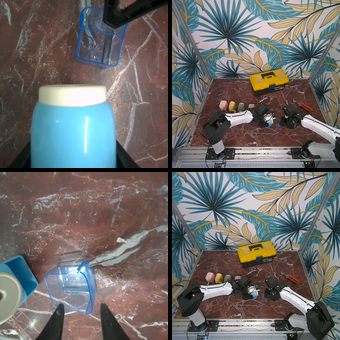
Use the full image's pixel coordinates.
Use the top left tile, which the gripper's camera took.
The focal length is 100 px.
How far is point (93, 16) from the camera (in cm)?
14.4
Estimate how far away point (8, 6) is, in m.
0.144
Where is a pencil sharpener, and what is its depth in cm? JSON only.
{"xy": [73, 128], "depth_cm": 5.1}
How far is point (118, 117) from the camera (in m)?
0.135
